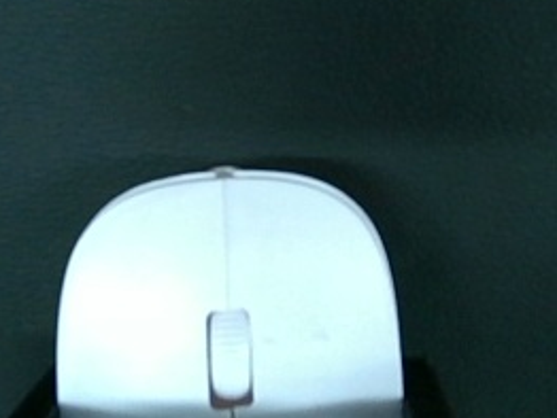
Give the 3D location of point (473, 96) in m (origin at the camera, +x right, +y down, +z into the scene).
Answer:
(0.038, -0.022, 0.160)

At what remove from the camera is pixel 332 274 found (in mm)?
144

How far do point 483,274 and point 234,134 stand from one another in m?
0.058

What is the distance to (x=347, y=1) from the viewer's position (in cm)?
15.6

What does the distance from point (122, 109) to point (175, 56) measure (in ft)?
0.049

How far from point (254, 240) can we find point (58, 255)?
0.159 ft

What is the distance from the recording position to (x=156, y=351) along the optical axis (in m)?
0.145

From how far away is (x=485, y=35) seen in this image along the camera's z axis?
6.19 inches

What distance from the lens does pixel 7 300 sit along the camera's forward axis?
172mm

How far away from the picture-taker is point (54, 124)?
6.40 inches

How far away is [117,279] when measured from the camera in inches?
5.61

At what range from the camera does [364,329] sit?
0.480ft

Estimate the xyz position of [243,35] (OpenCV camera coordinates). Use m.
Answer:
(-0.007, -0.034, 0.158)

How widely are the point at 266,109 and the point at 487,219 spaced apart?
0.163 feet
